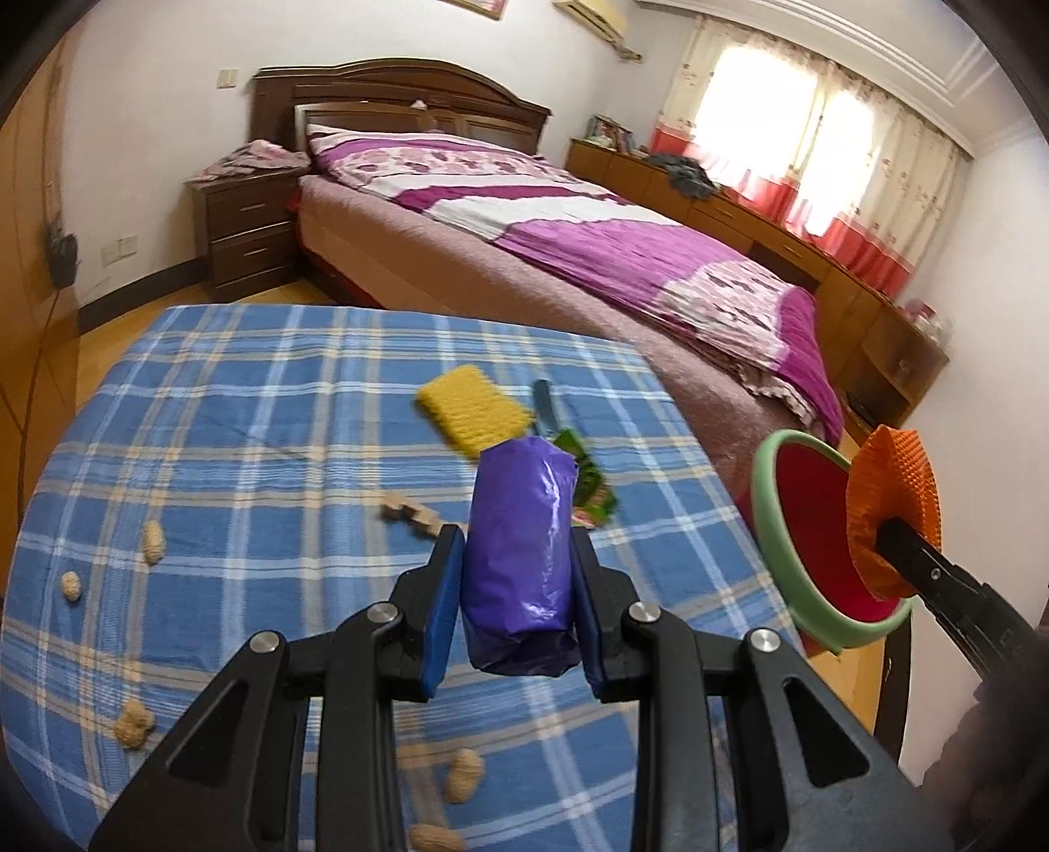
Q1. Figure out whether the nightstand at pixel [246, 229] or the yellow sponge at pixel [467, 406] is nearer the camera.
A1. The yellow sponge.

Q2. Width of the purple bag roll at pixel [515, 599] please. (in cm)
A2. About 2.9 cm.

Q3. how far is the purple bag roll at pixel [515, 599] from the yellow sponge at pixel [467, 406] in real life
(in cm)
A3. About 21.6 cm.

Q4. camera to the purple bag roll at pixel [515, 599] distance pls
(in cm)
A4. About 9.3 cm.

